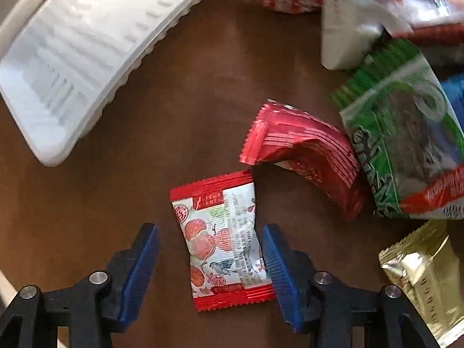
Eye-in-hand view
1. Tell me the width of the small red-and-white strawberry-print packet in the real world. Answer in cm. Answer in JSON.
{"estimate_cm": 3.6}
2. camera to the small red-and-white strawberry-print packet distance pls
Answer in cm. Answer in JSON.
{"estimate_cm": 12.1}
